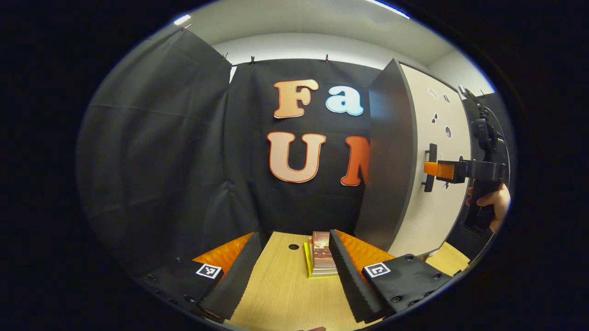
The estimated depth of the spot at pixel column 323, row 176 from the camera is 84.6 centimeters.
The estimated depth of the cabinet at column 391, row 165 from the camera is 44.7 centimeters.
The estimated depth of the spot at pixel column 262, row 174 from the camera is 89.9 centimeters.
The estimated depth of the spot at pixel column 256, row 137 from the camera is 88.1 centimeters.
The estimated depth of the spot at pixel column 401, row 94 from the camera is 33.6 centimeters.
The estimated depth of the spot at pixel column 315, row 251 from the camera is 52.7 centimeters.
